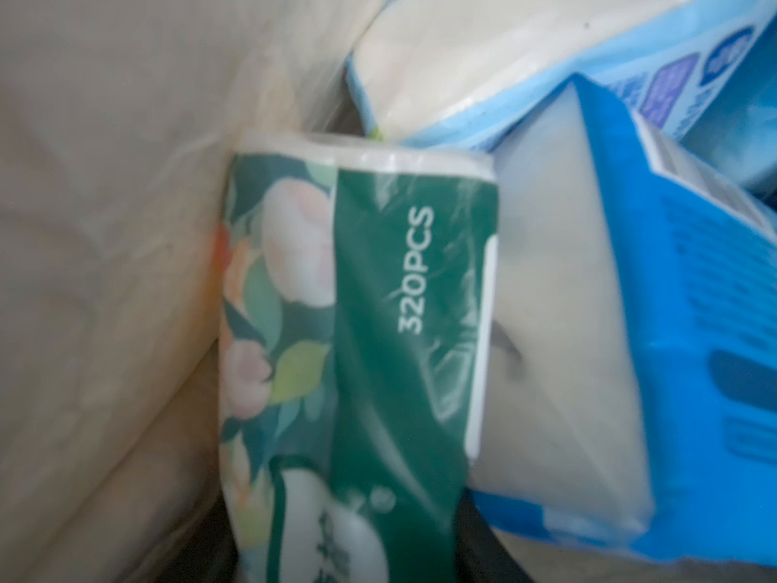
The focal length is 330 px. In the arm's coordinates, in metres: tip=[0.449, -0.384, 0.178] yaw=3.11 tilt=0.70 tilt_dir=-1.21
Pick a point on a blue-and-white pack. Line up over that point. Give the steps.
Blue-and-white pack: pixel (710, 264)
Where the gripper would land: (345, 469)
Error right in the image ≈ 0.077 m
Error up in the image ≈ 0.046 m
Image right, in the arm's axes = (cos(yaw), sin(yaw)) = (cos(3.11), sin(3.11)) = (-1.000, 0.032)
Image up, in the arm's axes = (-sin(yaw), cos(yaw)) = (-0.032, -1.000)
Move = error right · image right + error up · image up = 0.077 · (-1.000, 0.032) + 0.046 · (-0.032, -1.000) = (-0.078, -0.044) m
Goal = tip + move = (0.449, -0.384) + (-0.078, -0.044) = (0.371, -0.428) m
Length of the move = √((-0.078)² + (-0.044)²) = 0.090 m
Lined up to begin with (within 0.02 m)? 0.090 ≥ 0.02, so no
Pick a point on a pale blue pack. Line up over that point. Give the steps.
Pale blue pack: pixel (667, 63)
Where the gripper would land: (345, 469)
Error right in the image ≈ 0.085 m
Error up in the image ≈ 0.096 m
Image right, in the arm's axes = (cos(yaw), sin(yaw)) = (cos(3.11), sin(3.11)) = (-1.000, 0.032)
Image up, in the arm's axes = (-sin(yaw), cos(yaw)) = (-0.032, -1.000)
Move = error right · image right + error up · image up = 0.085 · (-1.000, 0.032) + 0.096 · (-0.032, -1.000) = (-0.088, -0.093) m
Goal = tip + move = (0.449, -0.384) + (-0.088, -0.093) = (0.361, -0.477) m
Length of the move = √((-0.088)² + (-0.093)²) = 0.128 m
Lined up to begin with (within 0.02 m)? 0.128 ≥ 0.02, so no
